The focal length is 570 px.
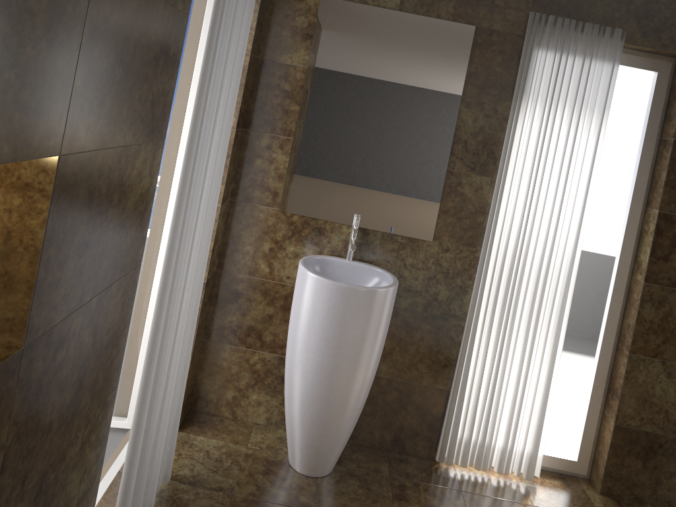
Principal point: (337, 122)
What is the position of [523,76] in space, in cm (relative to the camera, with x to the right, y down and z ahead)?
(89, -22, 276)

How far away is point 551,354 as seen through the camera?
108 inches

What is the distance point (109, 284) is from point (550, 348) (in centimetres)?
220

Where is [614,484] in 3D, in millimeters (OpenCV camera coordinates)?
(1362, 1780, 2807)

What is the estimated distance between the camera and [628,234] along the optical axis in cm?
289

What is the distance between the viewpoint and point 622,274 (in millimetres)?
2892

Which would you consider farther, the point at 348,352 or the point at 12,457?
the point at 348,352

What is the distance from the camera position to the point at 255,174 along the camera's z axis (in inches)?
111

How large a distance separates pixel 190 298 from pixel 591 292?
446 cm

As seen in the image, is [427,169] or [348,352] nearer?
[348,352]

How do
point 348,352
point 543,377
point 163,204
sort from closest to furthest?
1. point 348,352
2. point 163,204
3. point 543,377

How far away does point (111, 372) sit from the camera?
155 cm

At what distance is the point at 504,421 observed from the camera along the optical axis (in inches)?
110

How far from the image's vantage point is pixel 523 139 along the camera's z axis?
9.13 feet

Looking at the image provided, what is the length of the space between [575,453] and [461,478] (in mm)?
677

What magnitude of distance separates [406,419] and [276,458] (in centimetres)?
67

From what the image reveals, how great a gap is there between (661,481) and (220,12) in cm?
305

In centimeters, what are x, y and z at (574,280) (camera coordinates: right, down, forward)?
(115, 77, 278)

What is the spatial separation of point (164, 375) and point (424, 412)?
147cm

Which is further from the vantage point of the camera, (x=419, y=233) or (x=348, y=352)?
(x=419, y=233)

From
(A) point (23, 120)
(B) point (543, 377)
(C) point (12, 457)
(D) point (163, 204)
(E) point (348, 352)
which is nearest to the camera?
(A) point (23, 120)

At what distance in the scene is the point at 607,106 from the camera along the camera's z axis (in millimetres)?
2771

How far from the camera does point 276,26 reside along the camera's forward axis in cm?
281
